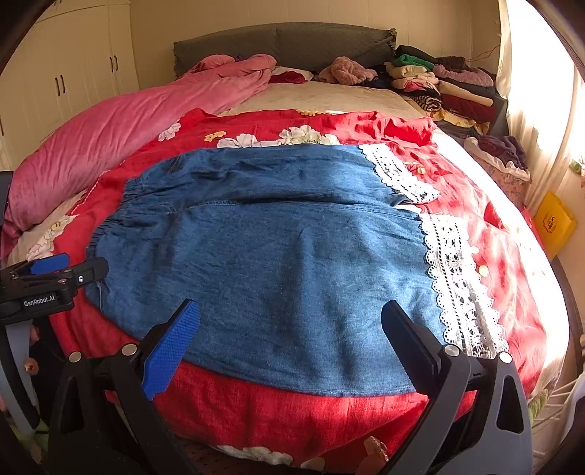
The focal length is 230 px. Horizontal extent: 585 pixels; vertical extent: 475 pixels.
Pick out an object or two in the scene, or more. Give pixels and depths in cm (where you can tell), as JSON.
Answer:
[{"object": "yellow bag", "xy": [554, 221]}, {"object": "rolled pink plush quilt", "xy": [121, 135], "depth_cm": 45.4}, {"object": "lace cuffs", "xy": [453, 278]}, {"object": "grey padded headboard", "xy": [285, 46]}, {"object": "red floral bedspread", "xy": [293, 413], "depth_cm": 14.3}]

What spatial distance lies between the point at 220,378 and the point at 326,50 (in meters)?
2.137

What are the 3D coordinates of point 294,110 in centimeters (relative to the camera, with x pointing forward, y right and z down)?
(55.7, 1.1, -36.6)

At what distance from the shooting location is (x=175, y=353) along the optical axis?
0.079 meters

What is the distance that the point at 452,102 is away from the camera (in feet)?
3.623

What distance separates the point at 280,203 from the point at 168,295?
0.570ft

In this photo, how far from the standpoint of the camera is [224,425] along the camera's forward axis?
0.459 ft

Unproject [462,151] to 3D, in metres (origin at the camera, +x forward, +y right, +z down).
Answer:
(0.525, 0.557, -0.289)

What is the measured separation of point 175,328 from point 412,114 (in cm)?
113.7

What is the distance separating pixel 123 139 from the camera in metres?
0.464

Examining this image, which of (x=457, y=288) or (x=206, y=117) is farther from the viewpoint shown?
(x=206, y=117)

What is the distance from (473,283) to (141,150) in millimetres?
784

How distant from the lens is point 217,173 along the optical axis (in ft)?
1.076

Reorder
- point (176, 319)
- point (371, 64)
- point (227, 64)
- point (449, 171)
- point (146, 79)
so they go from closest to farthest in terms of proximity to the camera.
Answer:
point (176, 319) → point (449, 171) → point (227, 64) → point (371, 64) → point (146, 79)

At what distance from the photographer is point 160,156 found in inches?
16.24

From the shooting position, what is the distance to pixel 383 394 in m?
0.139

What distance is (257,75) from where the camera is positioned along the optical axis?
1.181 m
